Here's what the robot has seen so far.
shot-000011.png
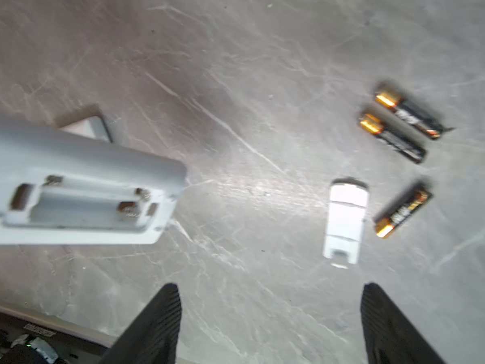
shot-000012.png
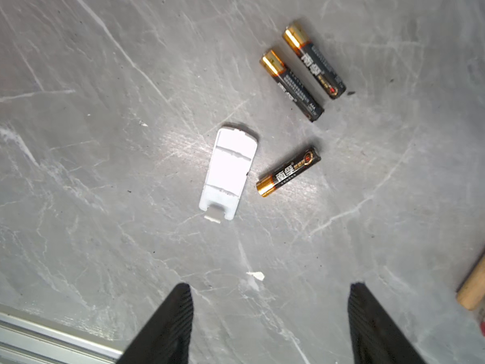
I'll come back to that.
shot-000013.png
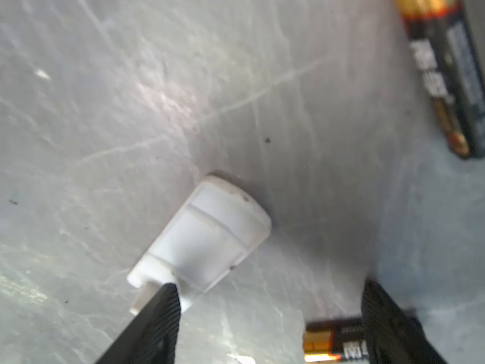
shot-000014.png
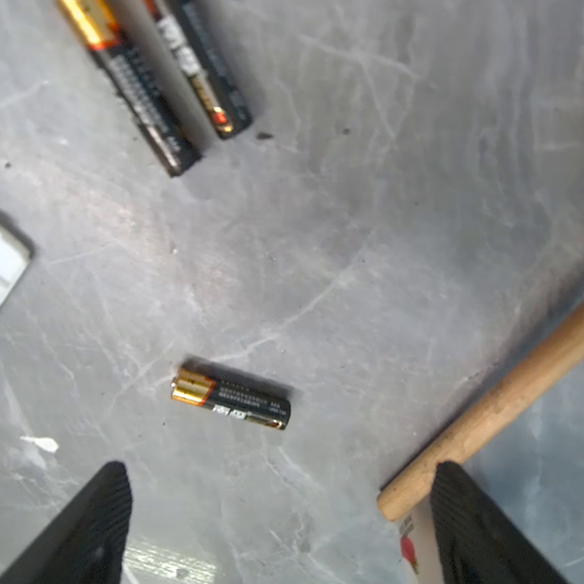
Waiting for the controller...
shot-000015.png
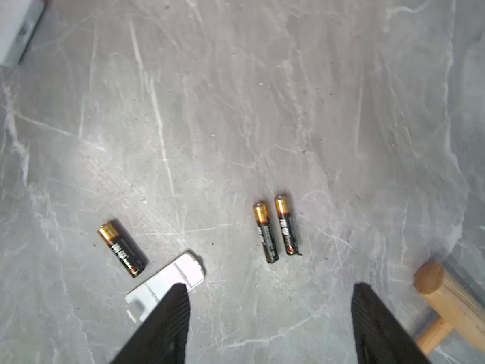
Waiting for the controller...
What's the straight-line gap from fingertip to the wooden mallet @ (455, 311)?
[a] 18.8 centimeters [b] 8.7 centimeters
[a]
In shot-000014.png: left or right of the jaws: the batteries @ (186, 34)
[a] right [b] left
[b]
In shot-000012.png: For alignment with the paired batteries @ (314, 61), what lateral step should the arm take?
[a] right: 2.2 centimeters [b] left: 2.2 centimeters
[a]
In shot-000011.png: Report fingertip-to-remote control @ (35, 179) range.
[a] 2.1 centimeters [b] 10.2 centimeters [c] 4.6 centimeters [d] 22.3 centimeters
[b]
